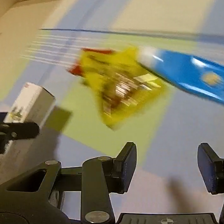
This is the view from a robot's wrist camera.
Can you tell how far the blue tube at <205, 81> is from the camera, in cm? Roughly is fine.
around 23 cm
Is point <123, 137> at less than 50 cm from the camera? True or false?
true
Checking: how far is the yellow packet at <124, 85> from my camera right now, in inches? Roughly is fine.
around 11 in
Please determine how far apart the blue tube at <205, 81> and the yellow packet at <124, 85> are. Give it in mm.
around 90 mm
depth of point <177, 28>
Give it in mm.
around 299 mm
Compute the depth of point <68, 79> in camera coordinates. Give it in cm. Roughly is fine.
around 35 cm
